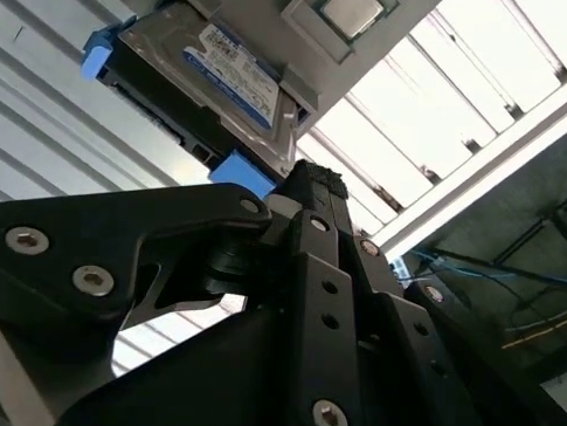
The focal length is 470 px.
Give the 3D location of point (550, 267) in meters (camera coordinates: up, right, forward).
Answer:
(-0.166, 0.813, 1.401)

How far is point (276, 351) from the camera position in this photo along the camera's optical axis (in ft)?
0.262

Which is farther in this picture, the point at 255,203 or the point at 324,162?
the point at 324,162

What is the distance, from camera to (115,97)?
1.203 ft

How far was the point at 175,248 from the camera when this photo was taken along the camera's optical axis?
9.7 centimetres

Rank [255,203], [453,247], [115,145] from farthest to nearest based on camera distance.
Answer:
1. [453,247]
2. [115,145]
3. [255,203]

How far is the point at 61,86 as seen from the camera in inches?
14.31

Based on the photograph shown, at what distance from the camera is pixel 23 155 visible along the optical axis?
0.397 metres

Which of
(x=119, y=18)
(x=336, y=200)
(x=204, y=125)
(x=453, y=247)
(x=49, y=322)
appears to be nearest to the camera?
(x=49, y=322)

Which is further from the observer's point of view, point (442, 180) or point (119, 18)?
point (442, 180)

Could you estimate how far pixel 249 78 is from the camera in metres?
0.279

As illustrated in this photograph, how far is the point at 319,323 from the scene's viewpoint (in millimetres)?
81

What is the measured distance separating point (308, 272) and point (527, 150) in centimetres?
34.3

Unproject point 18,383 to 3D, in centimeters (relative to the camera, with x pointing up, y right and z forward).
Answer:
(-2.5, -3.9, 6.7)

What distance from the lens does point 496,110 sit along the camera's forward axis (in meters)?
0.359

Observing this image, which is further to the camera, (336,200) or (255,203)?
(336,200)

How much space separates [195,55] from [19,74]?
0.204 metres

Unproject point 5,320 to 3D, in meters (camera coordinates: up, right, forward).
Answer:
(-0.016, -0.042, 0.070)

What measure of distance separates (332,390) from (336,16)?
0.293 meters

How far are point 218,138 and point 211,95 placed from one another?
0.075ft

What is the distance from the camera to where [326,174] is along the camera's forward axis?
6.47 inches

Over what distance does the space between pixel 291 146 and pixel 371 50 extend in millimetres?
123

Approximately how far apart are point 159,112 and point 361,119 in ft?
0.652
